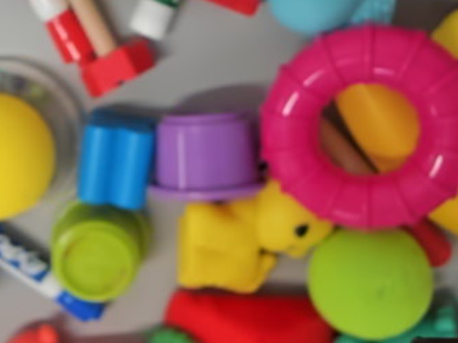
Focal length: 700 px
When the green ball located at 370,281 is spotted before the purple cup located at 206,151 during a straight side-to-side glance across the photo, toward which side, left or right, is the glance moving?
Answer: Left
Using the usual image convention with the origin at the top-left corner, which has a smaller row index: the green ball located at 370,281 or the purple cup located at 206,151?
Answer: The purple cup
